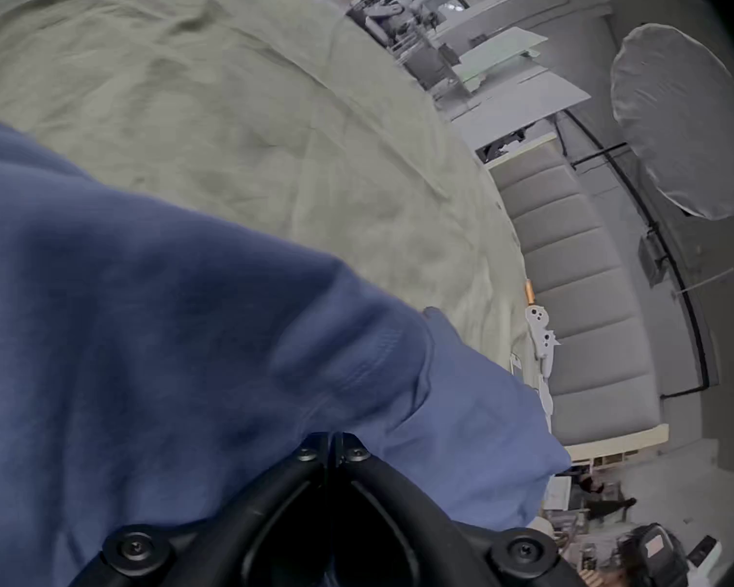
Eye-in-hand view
Input: The spot at (168, 383) — depth in millimetres?
Output: 70 mm.
Input: The spot at (113, 385) to the spot at (317, 113), how far in millimetres?
Output: 203 mm.
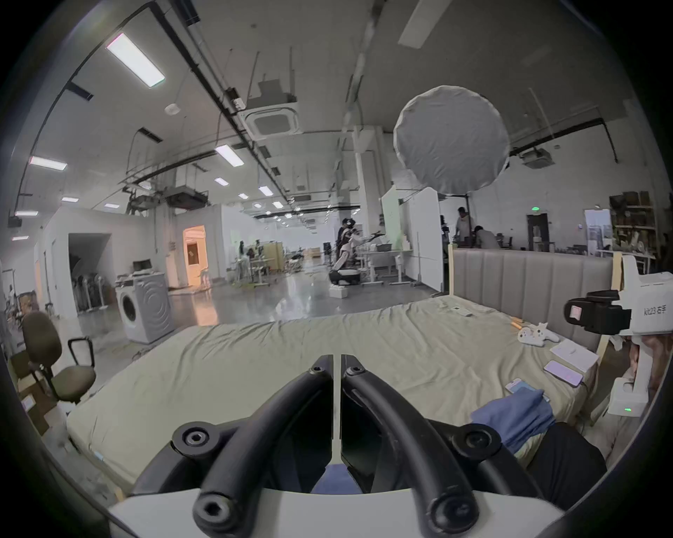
Input: The spot at (375, 216) — depth in millimetres?
Output: 6132 mm.
Input: The spot at (480, 293) to the spot at (285, 120), how far in millimetres?
Output: 3757 mm.
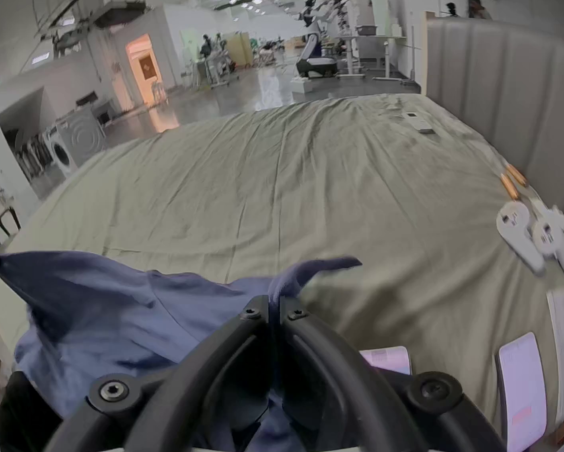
Input: The spot at (100, 100) — depth in millimetres?
Output: 4864 mm.
Input: The spot at (382, 45) to the spot at (182, 78), how far in millimetres?
Output: 5568 mm.
